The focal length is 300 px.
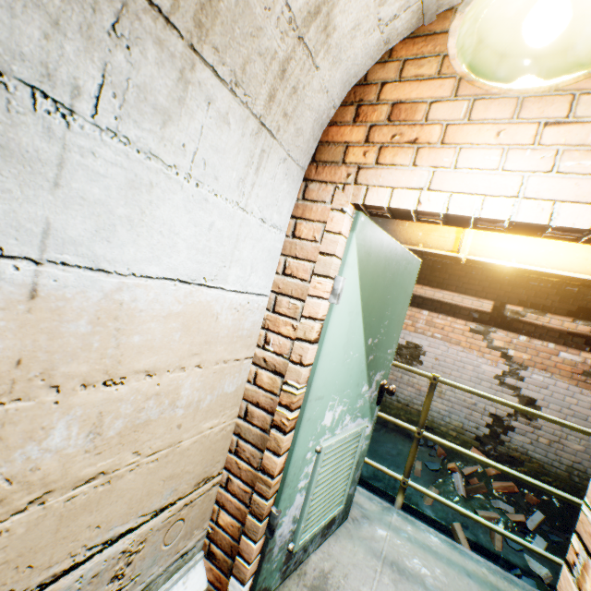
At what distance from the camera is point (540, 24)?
791 millimetres

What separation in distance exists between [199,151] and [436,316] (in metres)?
5.42

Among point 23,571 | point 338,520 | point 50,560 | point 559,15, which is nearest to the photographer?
point 559,15

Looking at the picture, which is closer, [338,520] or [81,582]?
[81,582]

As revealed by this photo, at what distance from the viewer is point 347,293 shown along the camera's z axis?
4.95ft

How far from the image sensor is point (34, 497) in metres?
0.80

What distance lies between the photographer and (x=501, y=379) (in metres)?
4.92

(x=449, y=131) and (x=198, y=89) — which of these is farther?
(x=449, y=131)

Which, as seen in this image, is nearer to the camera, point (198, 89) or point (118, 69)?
point (118, 69)

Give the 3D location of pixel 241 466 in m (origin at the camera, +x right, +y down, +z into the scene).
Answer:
(-0.28, 0.89, 1.54)

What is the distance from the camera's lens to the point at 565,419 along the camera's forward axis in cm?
455

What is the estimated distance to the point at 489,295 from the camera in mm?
5012

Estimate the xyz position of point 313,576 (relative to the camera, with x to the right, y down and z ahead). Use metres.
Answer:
(0.11, 1.72, 1.81)

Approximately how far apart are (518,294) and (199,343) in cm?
540

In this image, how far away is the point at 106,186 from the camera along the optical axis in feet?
2.48

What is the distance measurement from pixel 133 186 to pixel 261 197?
576 mm

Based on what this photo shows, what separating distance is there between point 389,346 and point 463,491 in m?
3.91

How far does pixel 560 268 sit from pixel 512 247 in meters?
0.53

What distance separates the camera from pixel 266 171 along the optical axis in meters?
1.26

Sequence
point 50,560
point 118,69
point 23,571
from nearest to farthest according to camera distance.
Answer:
1. point 118,69
2. point 23,571
3. point 50,560

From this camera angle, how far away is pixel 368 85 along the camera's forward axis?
1.39 metres

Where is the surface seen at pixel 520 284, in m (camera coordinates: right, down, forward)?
(3.61, -0.17, 4.75)

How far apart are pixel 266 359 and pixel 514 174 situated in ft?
4.29
